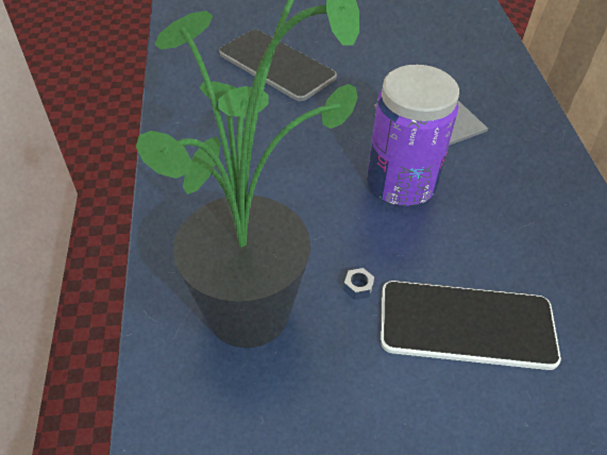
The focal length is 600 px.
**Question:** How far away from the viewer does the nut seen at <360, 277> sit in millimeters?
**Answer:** 582mm

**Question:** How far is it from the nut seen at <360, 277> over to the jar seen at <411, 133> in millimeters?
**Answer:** 145mm

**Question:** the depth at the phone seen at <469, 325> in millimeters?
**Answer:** 546mm

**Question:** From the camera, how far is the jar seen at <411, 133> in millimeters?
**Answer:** 572mm

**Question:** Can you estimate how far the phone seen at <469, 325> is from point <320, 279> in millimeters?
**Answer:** 145mm

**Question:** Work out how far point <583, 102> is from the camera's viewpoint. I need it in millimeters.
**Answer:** 1080mm

